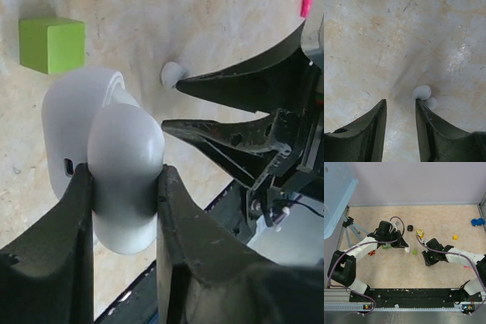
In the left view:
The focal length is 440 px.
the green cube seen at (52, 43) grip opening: 3.5 centimeters.
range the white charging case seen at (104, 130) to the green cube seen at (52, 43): 10.9 centimeters.
